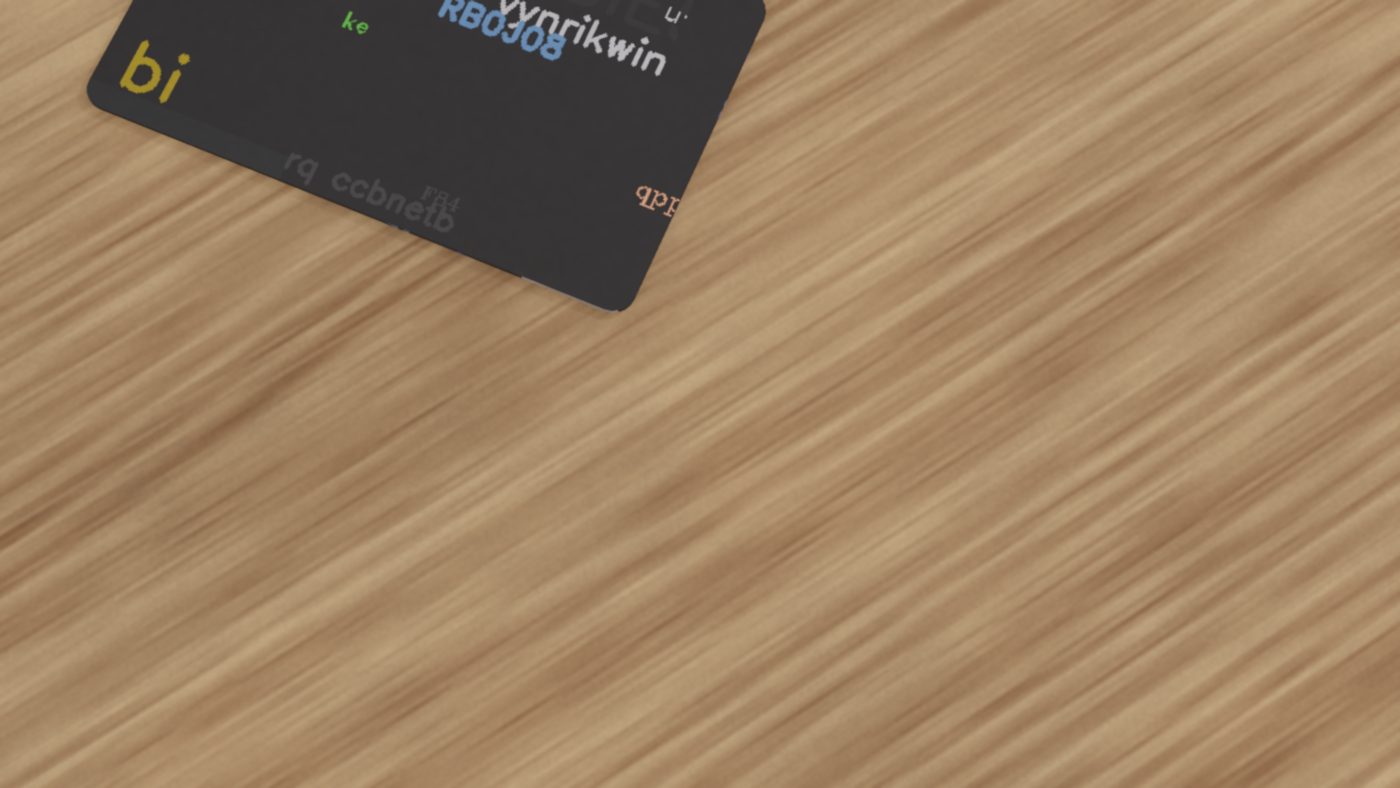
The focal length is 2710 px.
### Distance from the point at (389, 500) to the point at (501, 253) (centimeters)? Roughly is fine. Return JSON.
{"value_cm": 4}

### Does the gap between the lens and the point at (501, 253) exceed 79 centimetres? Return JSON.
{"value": false}

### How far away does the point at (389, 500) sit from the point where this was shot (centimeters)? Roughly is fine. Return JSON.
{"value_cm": 37}

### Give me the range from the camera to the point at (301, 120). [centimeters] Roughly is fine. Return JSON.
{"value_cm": 39}

